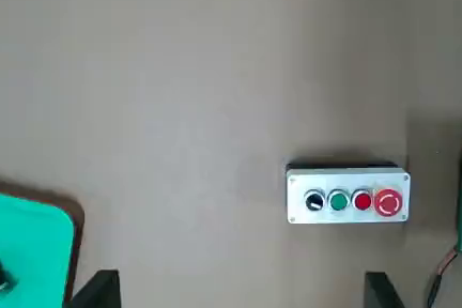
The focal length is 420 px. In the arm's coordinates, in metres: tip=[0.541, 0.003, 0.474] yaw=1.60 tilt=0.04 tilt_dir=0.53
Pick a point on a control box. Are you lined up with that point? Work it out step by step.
Control box: at (358, 194)
Where the gripper would land: (260, 125)
Offset right in the picture ≈ 0.135 m
Offset up in the picture ≈ -0.086 m
Picture right, in the arm's axes = (cos(yaw), sin(yaw)) = (cos(1.60), sin(1.60)) = (-0.029, 1.000)
Picture up, in the arm's axes = (-sin(yaw), cos(yaw)) = (-1.000, -0.029)
Move = offset right * picture right + offset up * picture up = 0.135 * (-0.029, 1.000) + (-0.086) * (-1.000, -0.029) = (0.082, 0.137) m
Goal = tip + move = (0.541, 0.003) + (0.082, 0.137) = (0.623, 0.140) m
Length of the move = sqrt(0.082^2 + 0.137^2) = 0.160 m
Lined up (within 0.02 m)? 0.160 >= 0.02, so no
